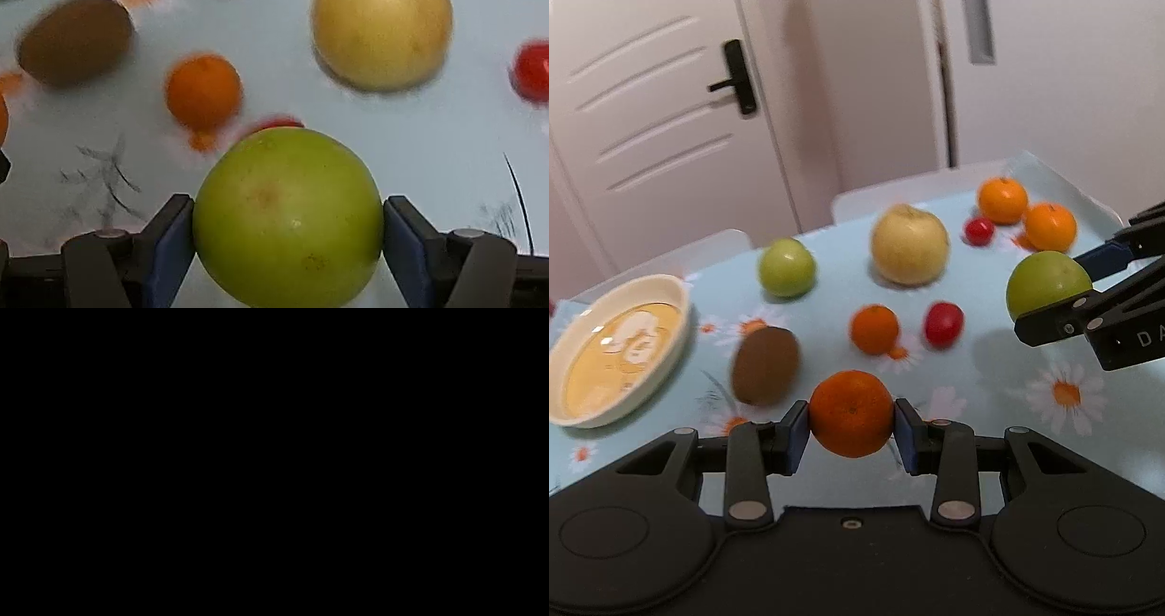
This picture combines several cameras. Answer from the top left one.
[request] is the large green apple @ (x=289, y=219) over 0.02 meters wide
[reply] yes
